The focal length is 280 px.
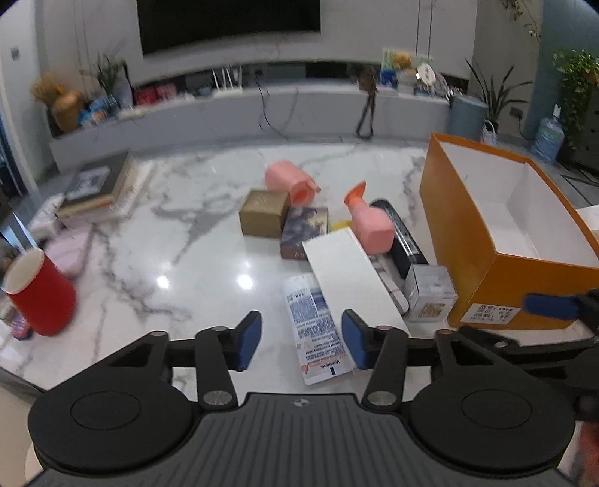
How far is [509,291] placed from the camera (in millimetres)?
218

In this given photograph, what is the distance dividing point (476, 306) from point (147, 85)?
2.286 m

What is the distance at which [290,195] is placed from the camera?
1.326 ft

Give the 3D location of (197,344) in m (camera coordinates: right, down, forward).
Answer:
(-0.036, 0.033, 0.089)

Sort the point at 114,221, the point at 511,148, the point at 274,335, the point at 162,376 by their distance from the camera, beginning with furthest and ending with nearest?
the point at 511,148, the point at 114,221, the point at 274,335, the point at 162,376

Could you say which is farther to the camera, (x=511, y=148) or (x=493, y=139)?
(x=511, y=148)

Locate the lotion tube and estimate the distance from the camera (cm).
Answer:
(315,318), 26.9 cm

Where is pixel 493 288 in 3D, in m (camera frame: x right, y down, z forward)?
(0.184, 0.036, 0.220)

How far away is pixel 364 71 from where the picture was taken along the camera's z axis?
1.492 metres

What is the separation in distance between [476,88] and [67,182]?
3.241 metres

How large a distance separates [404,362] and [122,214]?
0.506m

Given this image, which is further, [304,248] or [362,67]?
[362,67]

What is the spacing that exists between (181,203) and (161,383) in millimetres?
452

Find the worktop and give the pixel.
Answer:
[180, 262]

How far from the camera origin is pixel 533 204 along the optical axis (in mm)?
364

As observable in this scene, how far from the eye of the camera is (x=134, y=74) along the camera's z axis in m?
1.493

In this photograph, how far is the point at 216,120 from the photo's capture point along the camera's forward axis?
63.34 inches

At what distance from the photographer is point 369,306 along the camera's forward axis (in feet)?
0.813

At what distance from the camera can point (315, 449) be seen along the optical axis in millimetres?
45
